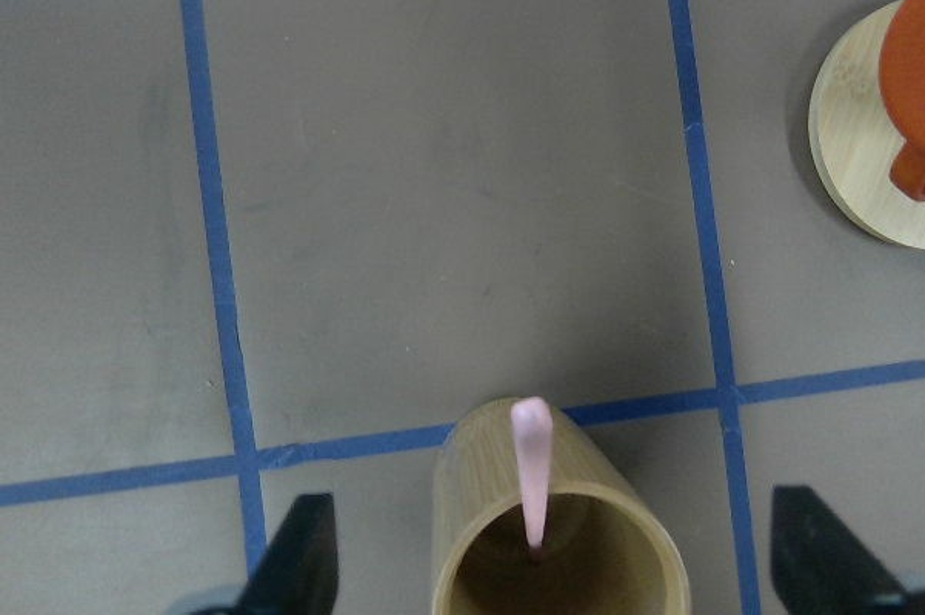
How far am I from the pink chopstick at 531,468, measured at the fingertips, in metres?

0.010 m.

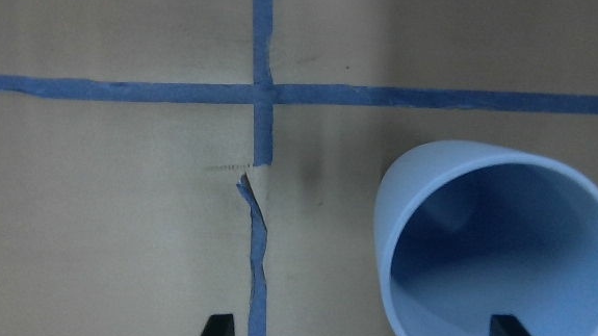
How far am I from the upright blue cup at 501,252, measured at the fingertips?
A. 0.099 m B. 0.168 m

A.

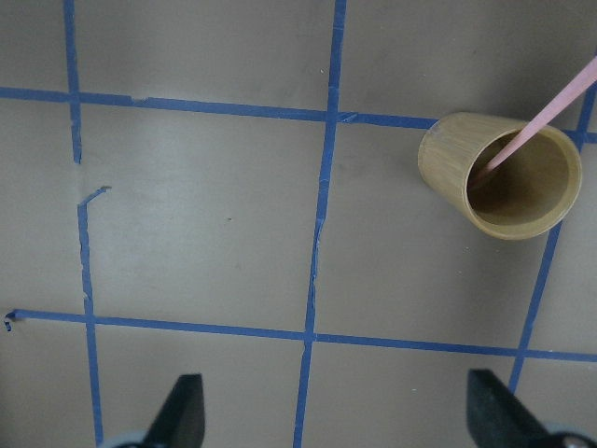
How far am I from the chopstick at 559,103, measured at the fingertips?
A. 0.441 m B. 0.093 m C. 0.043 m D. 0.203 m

D.

